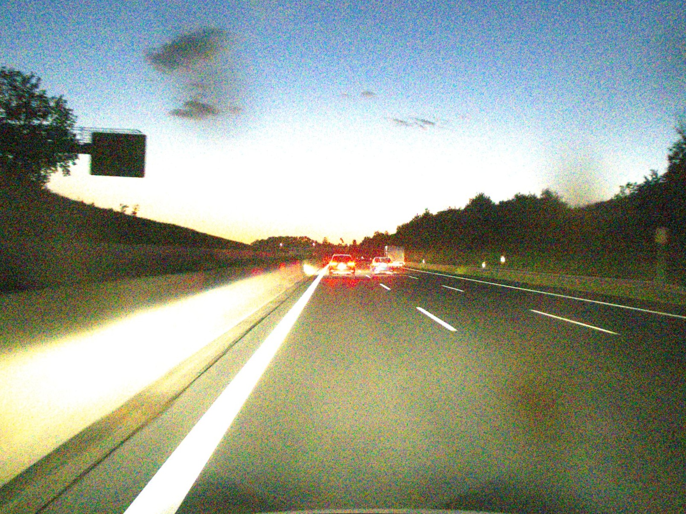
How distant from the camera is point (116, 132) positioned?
47895 mm

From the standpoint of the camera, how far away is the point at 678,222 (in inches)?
1712

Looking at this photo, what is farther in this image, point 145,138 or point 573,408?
point 145,138

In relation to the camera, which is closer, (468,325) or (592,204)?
(468,325)

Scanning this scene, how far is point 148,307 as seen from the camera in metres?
8.89

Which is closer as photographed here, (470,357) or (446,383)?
(446,383)

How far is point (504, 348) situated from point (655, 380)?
3273 millimetres

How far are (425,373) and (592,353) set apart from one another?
370 centimetres

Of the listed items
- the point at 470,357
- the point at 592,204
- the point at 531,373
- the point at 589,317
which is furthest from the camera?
the point at 592,204

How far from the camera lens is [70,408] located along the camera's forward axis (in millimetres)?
5908

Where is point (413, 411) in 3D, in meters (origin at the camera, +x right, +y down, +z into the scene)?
(0.71, 1.48, 6.92)

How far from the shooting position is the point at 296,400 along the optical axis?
750 centimetres

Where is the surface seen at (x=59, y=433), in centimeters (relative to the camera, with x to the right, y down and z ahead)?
(-226, 134, 557)

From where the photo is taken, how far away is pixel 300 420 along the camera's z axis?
6561 mm

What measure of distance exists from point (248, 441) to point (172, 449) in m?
0.63

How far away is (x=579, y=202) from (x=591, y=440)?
3023 inches

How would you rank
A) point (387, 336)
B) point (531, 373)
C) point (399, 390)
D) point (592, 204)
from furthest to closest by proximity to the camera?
point (592, 204) > point (387, 336) > point (531, 373) > point (399, 390)

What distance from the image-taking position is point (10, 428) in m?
4.99

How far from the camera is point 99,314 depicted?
23.3 ft

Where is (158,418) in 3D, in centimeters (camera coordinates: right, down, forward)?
(-176, 147, 664)

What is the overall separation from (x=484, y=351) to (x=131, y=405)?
624cm

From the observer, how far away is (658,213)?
166ft

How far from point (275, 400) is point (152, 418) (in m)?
1.34
